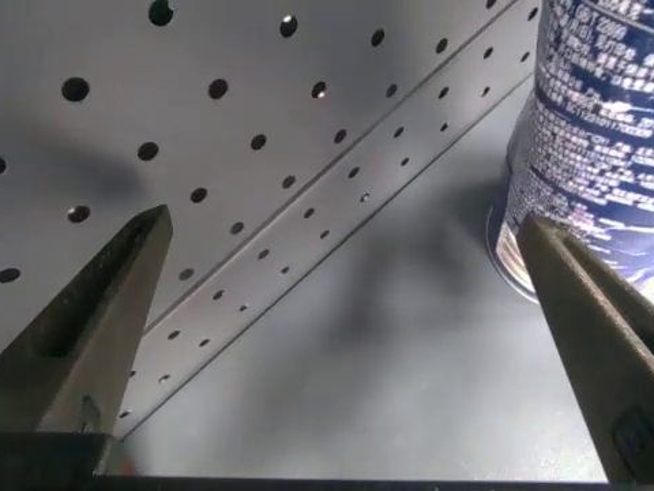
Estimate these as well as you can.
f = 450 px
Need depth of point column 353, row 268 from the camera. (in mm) 210 mm
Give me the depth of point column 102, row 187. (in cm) 11.2 cm
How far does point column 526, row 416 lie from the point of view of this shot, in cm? 17.0 cm
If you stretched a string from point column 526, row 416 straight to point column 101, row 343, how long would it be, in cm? 15.4 cm
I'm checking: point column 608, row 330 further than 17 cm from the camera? No
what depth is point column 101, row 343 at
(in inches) 3.3 in
